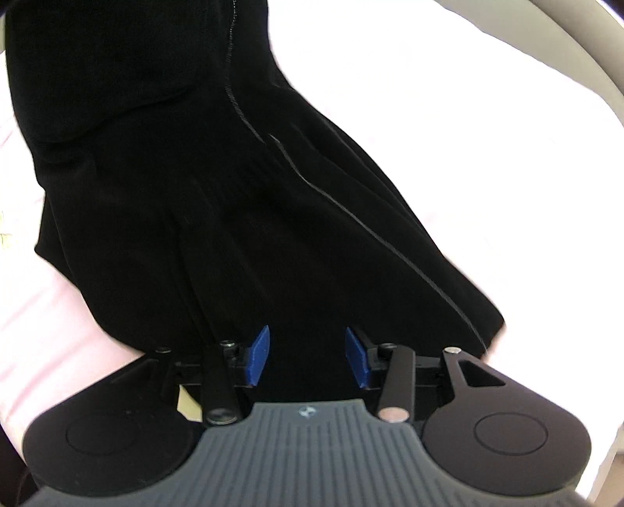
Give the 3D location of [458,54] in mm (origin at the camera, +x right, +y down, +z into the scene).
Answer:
(347, -488, 476)

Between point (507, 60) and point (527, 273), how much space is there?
0.687m

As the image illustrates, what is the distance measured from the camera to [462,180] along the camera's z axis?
0.334 m

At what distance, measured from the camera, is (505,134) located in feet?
1.317

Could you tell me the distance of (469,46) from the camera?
1.649 ft

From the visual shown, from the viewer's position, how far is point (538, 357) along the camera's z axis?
10.50 inches

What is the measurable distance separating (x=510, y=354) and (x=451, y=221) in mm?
171

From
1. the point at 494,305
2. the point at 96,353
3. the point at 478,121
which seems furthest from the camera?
the point at 478,121

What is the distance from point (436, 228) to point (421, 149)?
4.62 inches

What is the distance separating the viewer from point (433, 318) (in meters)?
0.217

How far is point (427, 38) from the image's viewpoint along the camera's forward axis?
1.558ft

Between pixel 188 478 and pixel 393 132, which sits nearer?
pixel 188 478

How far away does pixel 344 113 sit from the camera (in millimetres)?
339

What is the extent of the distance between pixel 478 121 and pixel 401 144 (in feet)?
0.679

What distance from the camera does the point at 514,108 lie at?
448 mm

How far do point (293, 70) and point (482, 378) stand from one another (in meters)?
0.433

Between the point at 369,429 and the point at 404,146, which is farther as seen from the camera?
the point at 404,146

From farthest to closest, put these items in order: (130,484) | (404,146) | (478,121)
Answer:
(478,121) > (404,146) > (130,484)

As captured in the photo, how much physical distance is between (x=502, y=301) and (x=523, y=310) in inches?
1.69

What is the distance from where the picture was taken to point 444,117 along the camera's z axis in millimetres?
376

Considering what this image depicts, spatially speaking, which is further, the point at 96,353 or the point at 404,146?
the point at 404,146

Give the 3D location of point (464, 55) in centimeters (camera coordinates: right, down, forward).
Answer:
(36.9, -49.7, 48.1)

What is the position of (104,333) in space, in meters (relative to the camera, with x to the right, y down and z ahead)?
(-0.175, 0.059, 0.200)
